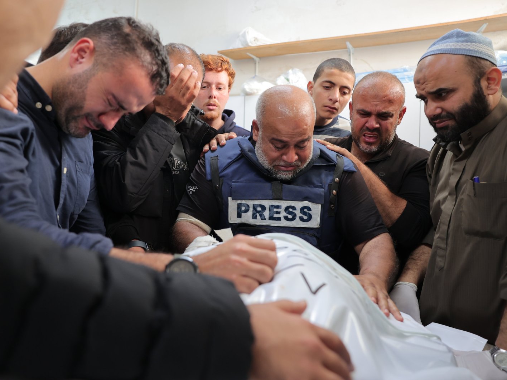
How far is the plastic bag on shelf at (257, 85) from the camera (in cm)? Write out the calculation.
Edges: (241, 91), (274, 85)
Real span ≈ 39.0 cm
Span in pixels = √((274 − 241)² + (91 − 85)²) = 34 px
Focal length ≈ 430 px
Distance from the camera = focal length × real span ÷ span in pixels = 430 × 39.0 ÷ 34 = 493.2 cm
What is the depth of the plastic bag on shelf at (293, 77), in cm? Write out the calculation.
Edges: (276, 79), (307, 84)
Real span ≈ 34.2 cm
Span in pixels = √((307 − 276)² + (84 − 79)²) = 31 px
Distance from the camera = focal length × real span ÷ span in pixels = 430 × 34.2 ÷ 31 = 474.4 cm
